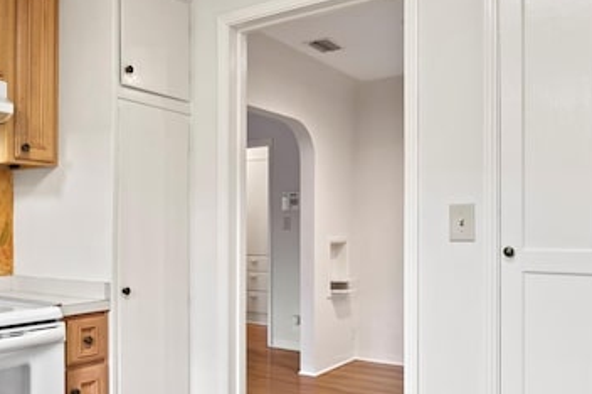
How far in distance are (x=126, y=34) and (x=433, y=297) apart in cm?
152

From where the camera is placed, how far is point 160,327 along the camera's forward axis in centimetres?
247

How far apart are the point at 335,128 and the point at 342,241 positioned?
0.97m

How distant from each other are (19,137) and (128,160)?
44 cm

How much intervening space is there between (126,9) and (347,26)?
1908 millimetres

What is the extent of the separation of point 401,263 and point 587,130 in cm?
341

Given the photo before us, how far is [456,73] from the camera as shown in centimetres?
208

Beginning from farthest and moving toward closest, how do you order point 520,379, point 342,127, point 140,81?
1. point 342,127
2. point 140,81
3. point 520,379

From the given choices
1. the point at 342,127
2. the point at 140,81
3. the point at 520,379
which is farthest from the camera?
the point at 342,127

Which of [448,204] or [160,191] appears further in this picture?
[160,191]

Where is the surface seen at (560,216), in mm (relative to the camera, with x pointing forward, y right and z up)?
(1899, 788, -61)

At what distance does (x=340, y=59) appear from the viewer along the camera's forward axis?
4.80 metres

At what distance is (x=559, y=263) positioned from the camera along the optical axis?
74.5 inches

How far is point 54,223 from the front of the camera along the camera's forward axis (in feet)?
8.00

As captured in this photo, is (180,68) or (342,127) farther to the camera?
(342,127)

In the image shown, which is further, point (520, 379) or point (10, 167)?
point (10, 167)

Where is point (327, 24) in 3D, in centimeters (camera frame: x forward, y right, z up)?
(392, 19, 109)

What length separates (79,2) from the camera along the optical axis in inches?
95.5

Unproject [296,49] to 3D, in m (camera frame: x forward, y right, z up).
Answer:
(4.55, 0.00, 1.08)

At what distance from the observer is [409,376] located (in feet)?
6.90

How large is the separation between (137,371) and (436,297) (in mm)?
1190

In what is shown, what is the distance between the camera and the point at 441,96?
2.10 m

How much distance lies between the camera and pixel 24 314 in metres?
1.86
